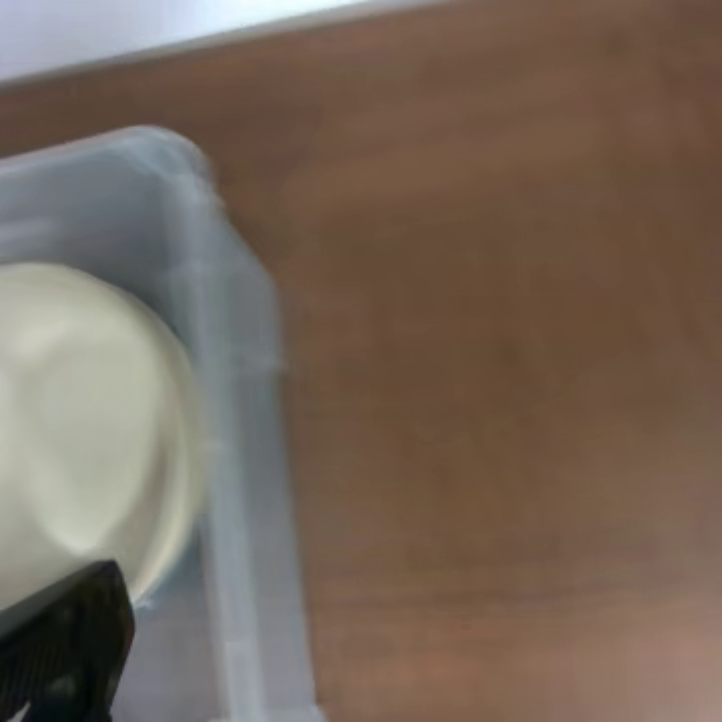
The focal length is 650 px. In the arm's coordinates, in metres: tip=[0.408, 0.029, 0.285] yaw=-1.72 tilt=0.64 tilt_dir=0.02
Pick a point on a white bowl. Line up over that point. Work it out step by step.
White bowl: pixel (41, 474)
Where the gripper would land: (506, 520)
Error right in the picture ≈ -0.285 m
Error up in the picture ≈ 0.024 m
Picture right, in the arm's axes = (cos(yaw), sin(yaw)) = (cos(-1.72), sin(-1.72)) = (-0.149, -0.989)
Picture up, in the arm's axes = (-sin(yaw), cos(yaw)) = (0.989, -0.149)
Move = error right * picture right + error up * picture up = -0.285 * (-0.149, -0.989) + 0.024 * (0.989, -0.149) = (0.066, 0.278) m
Goal = tip + move = (0.408, 0.029) + (0.066, 0.278) = (0.474, 0.307) m
Distance to move = sqrt(0.066^2 + 0.278^2) = 0.286 m
Lined up before the move (within 0.02 m)? 0.286 >= 0.02, so no
